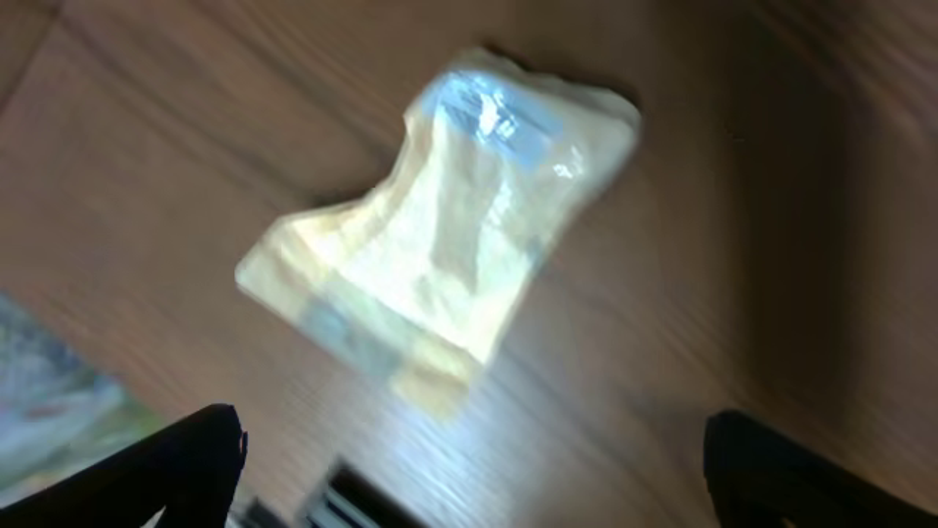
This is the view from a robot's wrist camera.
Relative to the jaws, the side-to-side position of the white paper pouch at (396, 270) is 44 mm left.
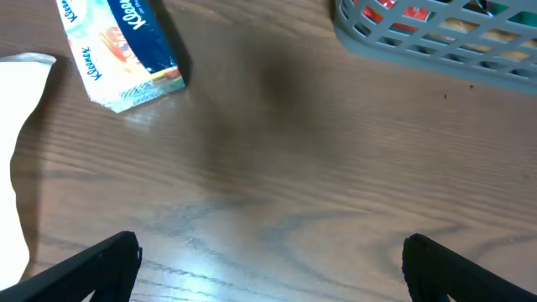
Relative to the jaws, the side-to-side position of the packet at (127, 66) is 116 mm left.
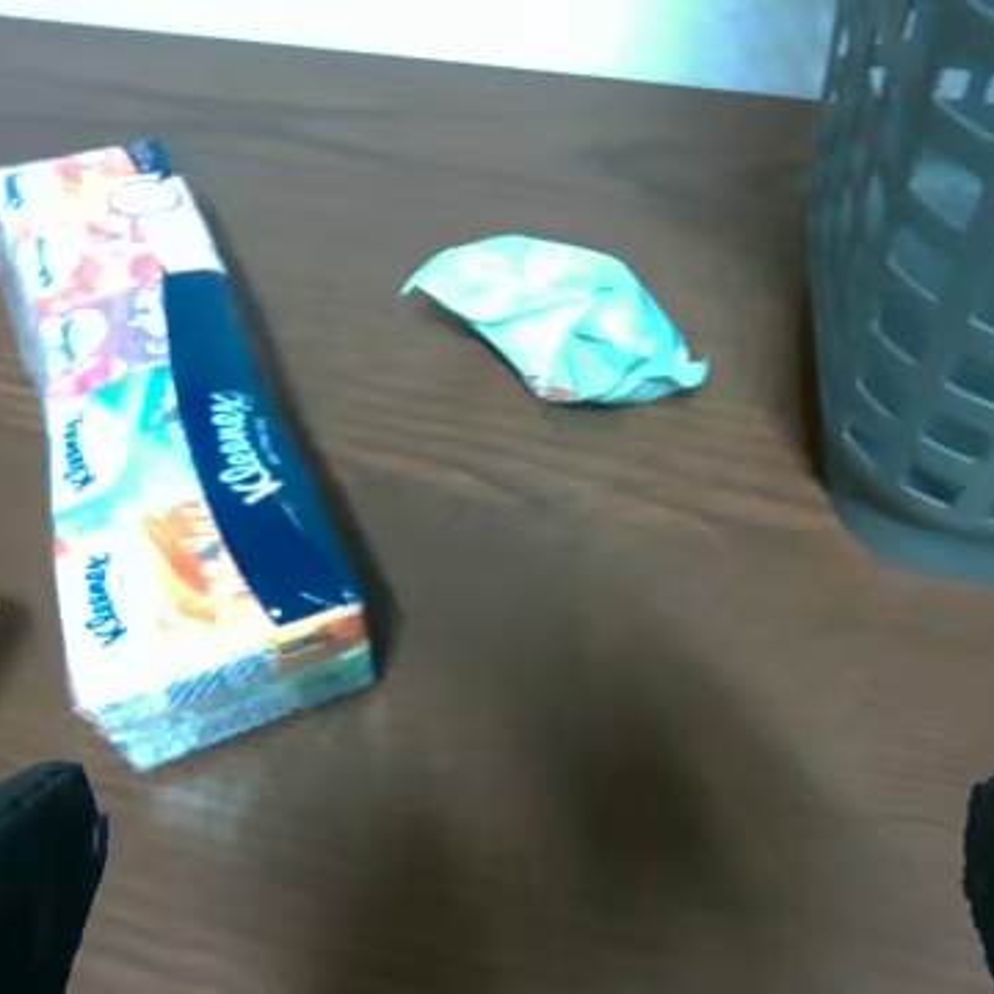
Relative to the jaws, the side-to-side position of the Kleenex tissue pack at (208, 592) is 84 mm left.
